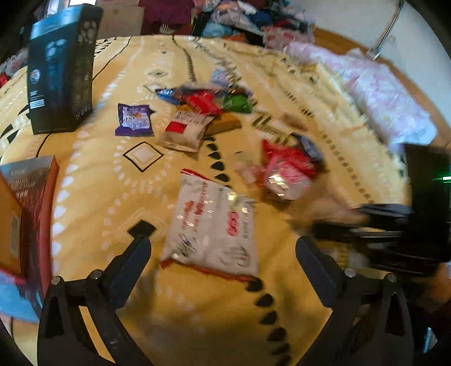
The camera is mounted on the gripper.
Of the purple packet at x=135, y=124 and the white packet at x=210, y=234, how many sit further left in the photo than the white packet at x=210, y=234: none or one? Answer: one
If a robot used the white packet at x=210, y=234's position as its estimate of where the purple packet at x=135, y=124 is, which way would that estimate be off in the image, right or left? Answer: right
